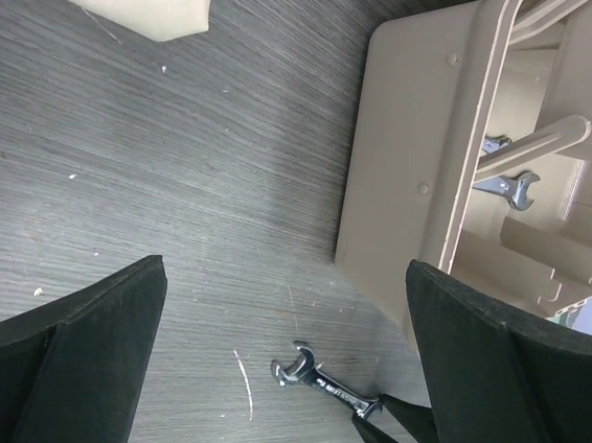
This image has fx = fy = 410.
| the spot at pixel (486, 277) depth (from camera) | 37.1 cm |
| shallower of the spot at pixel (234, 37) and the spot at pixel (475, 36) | The spot at pixel (475, 36) |
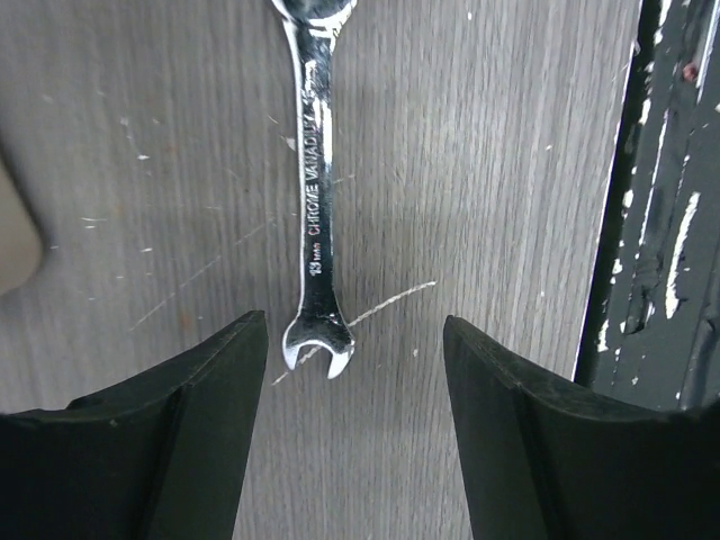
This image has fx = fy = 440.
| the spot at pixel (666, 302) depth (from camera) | 17.5 cm |
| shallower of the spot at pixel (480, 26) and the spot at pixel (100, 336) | The spot at pixel (480, 26) |
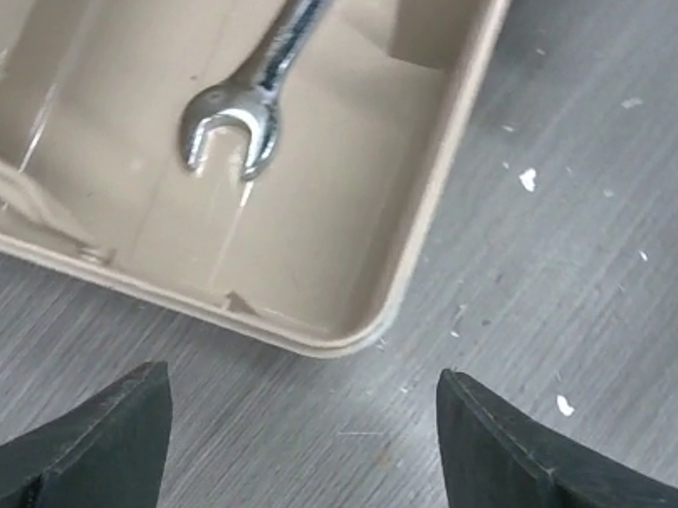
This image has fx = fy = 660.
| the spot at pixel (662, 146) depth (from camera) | 32.3 cm |
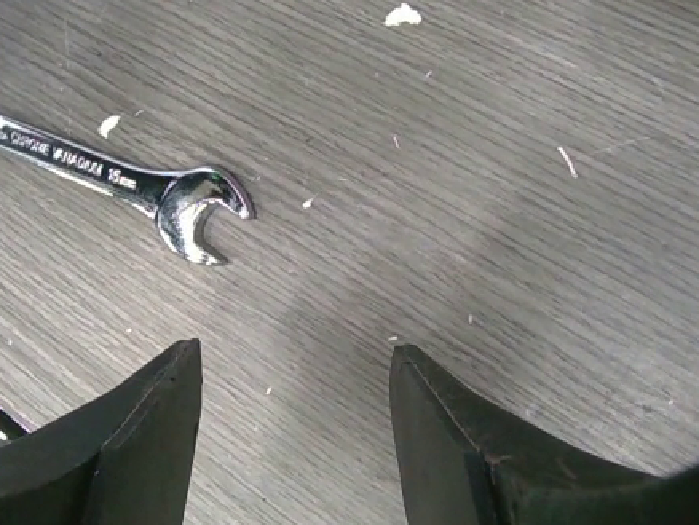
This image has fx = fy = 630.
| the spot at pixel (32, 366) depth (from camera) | 22.4 cm |
